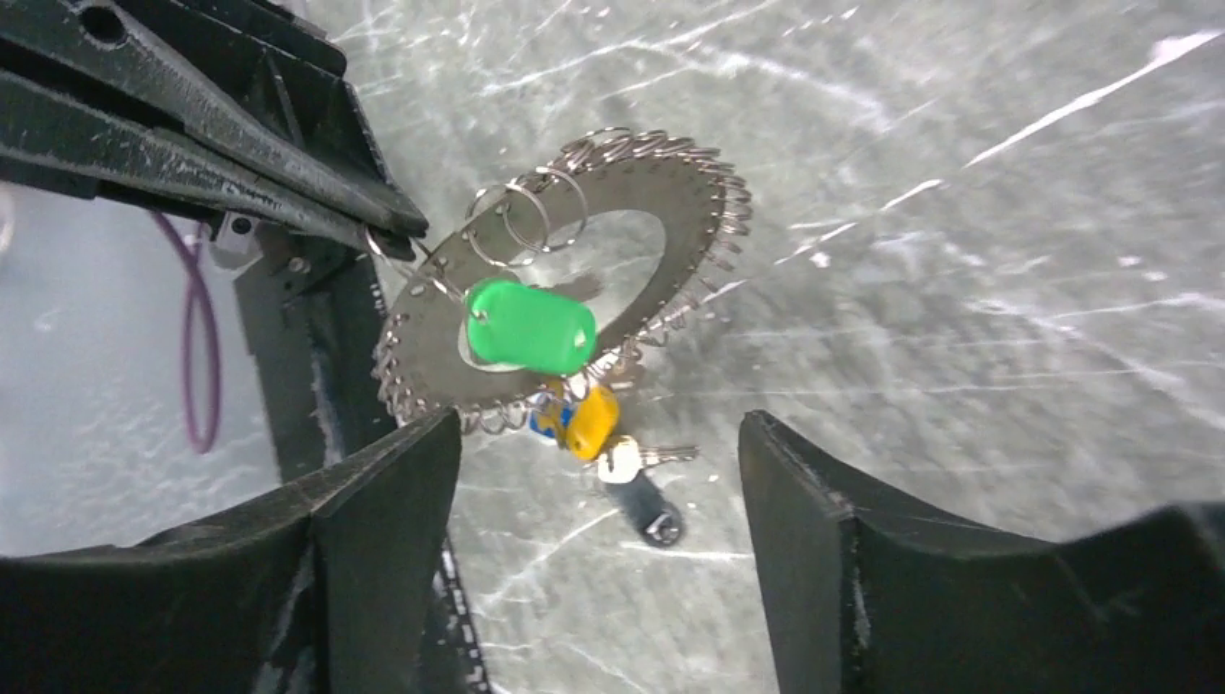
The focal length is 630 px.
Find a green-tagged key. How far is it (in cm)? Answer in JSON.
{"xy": [529, 326], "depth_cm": 16.3}
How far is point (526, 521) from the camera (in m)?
0.349
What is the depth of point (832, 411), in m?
0.292
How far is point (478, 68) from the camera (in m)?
0.412
